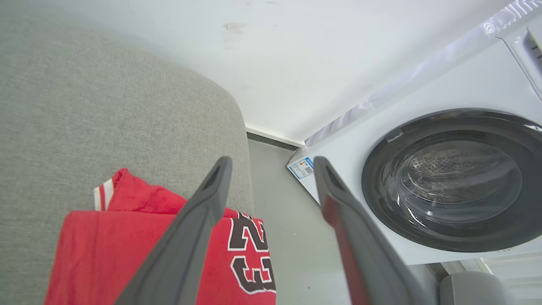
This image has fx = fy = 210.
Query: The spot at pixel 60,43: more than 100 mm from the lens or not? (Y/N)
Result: Y
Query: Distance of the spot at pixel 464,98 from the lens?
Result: The spot at pixel 464,98 sits about 448 mm away.
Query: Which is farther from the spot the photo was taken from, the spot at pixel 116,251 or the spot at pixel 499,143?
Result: The spot at pixel 499,143, by depth.
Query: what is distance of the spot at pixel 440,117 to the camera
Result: 472 mm.
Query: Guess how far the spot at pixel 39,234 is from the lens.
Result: Looks like 145 mm.
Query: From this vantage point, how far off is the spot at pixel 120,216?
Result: Its depth is about 163 mm.
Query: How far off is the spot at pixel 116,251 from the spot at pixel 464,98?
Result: I get 655 mm.
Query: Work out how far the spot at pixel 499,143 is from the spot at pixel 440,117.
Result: My estimate is 137 mm.
